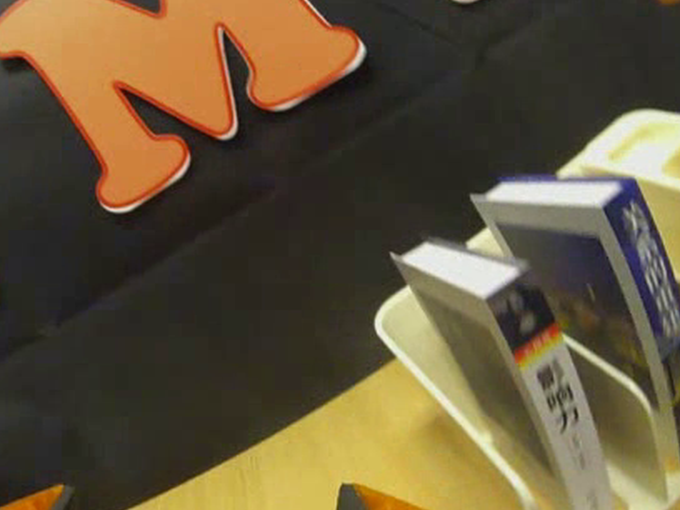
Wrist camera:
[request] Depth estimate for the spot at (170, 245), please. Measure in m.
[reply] 0.39 m
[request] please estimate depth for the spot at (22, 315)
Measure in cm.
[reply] 37 cm
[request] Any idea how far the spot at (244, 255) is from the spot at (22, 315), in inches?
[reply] 8 in
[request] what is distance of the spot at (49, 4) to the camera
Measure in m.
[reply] 0.33 m
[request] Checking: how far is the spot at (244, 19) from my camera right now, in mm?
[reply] 369 mm
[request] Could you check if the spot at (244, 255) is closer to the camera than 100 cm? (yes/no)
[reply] yes
